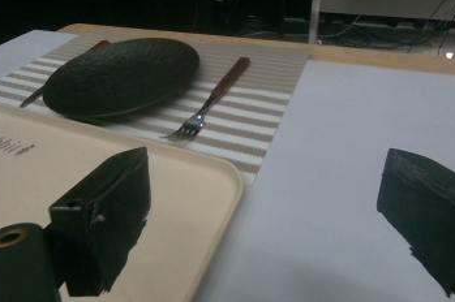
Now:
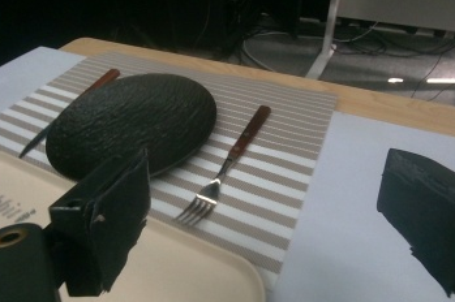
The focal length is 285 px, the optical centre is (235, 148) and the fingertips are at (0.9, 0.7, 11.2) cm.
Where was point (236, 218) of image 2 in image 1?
[218, 138]
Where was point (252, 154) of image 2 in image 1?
[233, 93]
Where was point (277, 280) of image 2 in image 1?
[254, 179]
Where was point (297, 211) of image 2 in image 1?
[273, 130]
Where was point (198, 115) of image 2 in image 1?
[183, 66]
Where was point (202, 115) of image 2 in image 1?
[186, 65]
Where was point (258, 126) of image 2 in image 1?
[238, 74]
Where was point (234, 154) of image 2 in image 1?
[215, 93]
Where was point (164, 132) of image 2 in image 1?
[152, 81]
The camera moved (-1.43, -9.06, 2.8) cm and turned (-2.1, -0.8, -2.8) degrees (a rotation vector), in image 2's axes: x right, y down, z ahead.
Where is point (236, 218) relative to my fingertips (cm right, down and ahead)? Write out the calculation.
Match in image 1: (218, 138)
Lens distortion: small
Without the rotation = (218, 138) rotated by (2.1, 0.8, 2.8) degrees = (223, 127)
Shift in y = 127 - 218 = -91 px
Pixels from centre = 127 - 148 = -21 px
Depth = (focal length * move down - pixels from centre * move ahead) / shift = (285 * (-9.06) - (-21) * 2.8) / (-91) = (-2582.1 - (-58.8)) / (-91) = -2523.3 / (-91) = 27.7 cm
Right of the camera = (x - centre x) * depth / focal length = (236 - 235) * 27.7 / 285 = 0.1 cm
Down from the camera = (y - centre y) * depth / focal length = (218 - 148) * 27.7 / 285 = 6.8 cm
Offset = (right, down, depth) - fingertips = (0.1, 6.8, 27.7) - (0.9, 0.7, 11.2) = (-0.8, 6.1, 16.5) cm
Would closing now pinch that exact spot? no
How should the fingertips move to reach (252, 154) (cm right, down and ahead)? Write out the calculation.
Match in image 1: (233, 93)
Lens distortion: small
Without the rotation = (233, 93) rotated by (2.1, 0.8, 2.8) degrees = (240, 82)
Shift in y = 82 - 154 = -72 px
Pixels from centre = 82 - 148 = -66 px
Depth = (focal length * move down - pixels from centre * move ahead) / shift = (285 * (-9.06) - (-66) * 2.8) / (-72) = (-2582.1 - (-184.8)) / (-72) = -2397.3 / (-72) = 33.3 cm
Right of the camera = (x - centre x) * depth / focal length = (252 - 235) * 33.3 / 285 = 2.0 cm
Down from the camera = (y - centre y) * depth / focal length = (154 - 148) * 33.3 / 285 = 0.7 cm
Offset = (right, down, depth) - fingertips = (2.0, 0.7, 33.3) - (0.9, 0.7, 11.2) = (1.1, 0.0, 22.1) cm
Would closing now pinch that exact spot? no
